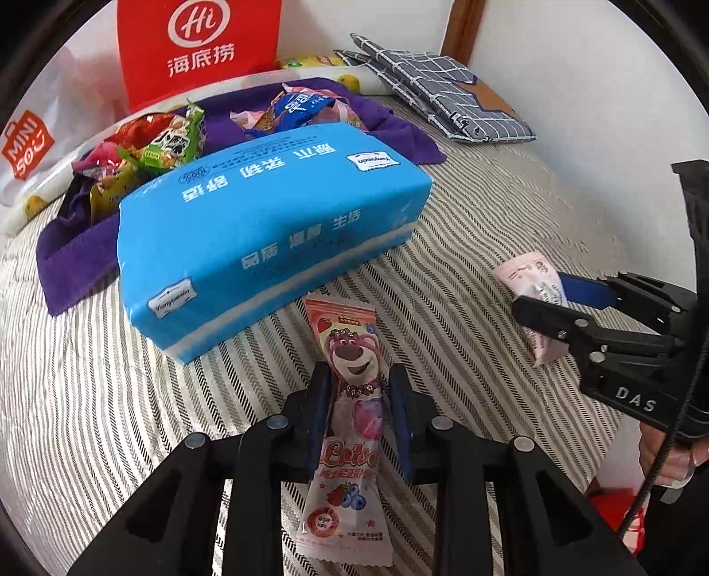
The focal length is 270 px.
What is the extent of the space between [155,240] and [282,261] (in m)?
0.056

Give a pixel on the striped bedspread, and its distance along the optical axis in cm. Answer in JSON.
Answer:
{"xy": [465, 247], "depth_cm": 18.9}

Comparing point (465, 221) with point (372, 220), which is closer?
point (372, 220)

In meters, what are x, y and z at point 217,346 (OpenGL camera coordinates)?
(-0.074, -0.023, -0.126)

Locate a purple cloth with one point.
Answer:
[79, 262]

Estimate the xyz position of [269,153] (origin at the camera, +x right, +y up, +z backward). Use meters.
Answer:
(-0.046, 0.074, -0.117)

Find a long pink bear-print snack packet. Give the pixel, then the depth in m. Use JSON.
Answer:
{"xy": [352, 412], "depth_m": 0.098}

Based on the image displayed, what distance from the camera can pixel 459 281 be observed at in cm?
16.8

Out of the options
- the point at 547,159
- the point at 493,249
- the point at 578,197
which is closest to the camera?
the point at 493,249

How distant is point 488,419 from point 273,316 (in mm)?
128

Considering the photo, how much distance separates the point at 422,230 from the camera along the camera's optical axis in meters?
0.190

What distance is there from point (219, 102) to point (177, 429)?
1.137ft

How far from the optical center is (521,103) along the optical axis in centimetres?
40.9

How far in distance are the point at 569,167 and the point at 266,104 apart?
1.888ft

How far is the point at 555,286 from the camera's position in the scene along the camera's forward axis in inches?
5.75

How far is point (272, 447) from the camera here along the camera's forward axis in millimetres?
64

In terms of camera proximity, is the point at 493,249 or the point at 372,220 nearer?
the point at 372,220

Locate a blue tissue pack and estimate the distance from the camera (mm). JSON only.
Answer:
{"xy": [265, 221], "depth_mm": 97}

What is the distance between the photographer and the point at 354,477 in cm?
8.2

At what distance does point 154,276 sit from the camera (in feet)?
0.255

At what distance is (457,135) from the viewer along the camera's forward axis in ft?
0.953
